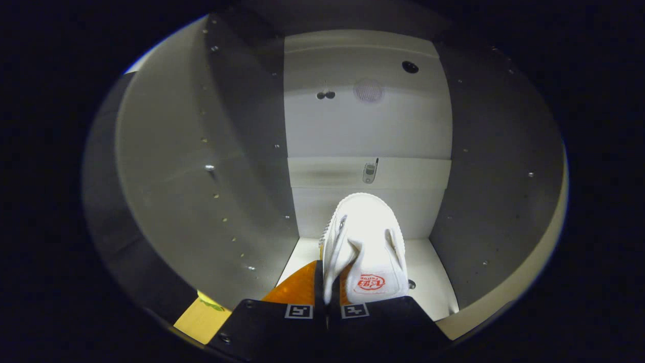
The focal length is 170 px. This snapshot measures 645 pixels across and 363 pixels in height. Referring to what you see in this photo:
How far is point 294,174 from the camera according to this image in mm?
361

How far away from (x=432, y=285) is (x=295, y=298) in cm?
30.8

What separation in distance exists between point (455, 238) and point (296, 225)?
36.9cm

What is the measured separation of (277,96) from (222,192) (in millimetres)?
233

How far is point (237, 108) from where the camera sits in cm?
17.7

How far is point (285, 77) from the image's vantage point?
0.284 m

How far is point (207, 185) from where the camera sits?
14.3cm

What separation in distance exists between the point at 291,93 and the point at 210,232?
12.40 inches

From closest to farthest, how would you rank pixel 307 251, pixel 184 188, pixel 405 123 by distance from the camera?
pixel 184 188 → pixel 405 123 → pixel 307 251

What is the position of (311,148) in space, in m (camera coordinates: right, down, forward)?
(-0.023, -0.076, 0.335)

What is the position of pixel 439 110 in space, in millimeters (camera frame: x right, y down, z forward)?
(235, -170, 251)

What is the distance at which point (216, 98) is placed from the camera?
136mm

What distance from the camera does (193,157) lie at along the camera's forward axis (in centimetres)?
12.2

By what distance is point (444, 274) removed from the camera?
0.741 ft

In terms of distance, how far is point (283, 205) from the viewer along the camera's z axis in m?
0.330

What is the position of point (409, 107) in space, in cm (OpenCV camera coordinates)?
(16.7, -16.8, 26.6)

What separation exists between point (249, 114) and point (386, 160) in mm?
262

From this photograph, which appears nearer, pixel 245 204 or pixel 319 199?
pixel 245 204

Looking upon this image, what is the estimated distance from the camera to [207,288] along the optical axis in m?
0.109

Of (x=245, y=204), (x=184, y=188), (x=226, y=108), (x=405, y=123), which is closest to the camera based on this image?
(x=184, y=188)

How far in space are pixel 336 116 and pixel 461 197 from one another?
301mm

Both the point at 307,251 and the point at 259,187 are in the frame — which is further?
the point at 307,251

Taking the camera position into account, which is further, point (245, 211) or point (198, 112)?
point (245, 211)
